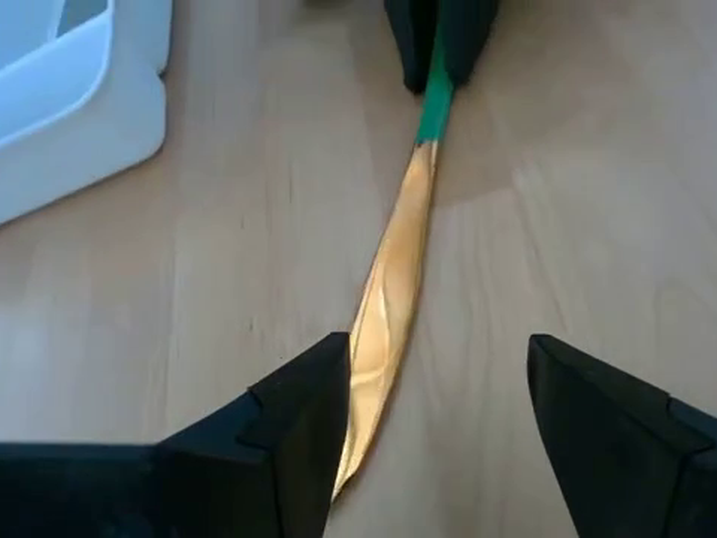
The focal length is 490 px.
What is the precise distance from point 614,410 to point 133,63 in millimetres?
238

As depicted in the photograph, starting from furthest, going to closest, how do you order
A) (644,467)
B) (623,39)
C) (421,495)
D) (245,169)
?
(245,169) → (623,39) → (421,495) → (644,467)

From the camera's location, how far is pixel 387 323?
0.505 feet

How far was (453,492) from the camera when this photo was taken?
5.18 inches

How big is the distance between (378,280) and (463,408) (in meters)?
0.049

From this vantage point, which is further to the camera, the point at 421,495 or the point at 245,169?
the point at 245,169

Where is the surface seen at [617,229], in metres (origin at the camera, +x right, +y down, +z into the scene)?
(0.079, -0.012, 0.143)

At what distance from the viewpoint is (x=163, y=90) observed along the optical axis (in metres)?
0.255

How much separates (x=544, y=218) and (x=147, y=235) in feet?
0.569

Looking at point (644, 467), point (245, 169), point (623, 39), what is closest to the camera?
point (644, 467)

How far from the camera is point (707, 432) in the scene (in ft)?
0.196

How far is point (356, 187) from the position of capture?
0.623 ft

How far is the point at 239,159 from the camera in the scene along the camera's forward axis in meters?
0.224

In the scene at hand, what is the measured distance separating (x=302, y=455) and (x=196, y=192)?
7.09 inches

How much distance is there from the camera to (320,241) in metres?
0.186

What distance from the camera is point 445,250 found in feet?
0.535

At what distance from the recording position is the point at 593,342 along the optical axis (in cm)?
13.3

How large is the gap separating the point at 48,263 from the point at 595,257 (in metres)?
0.250

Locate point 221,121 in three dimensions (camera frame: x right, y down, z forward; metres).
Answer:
(-0.067, -0.072, 0.241)

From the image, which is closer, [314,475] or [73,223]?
[314,475]

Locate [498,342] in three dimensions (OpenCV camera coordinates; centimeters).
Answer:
(4.2, 2.2, 14.3)

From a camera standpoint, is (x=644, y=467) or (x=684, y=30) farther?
(x=684, y=30)
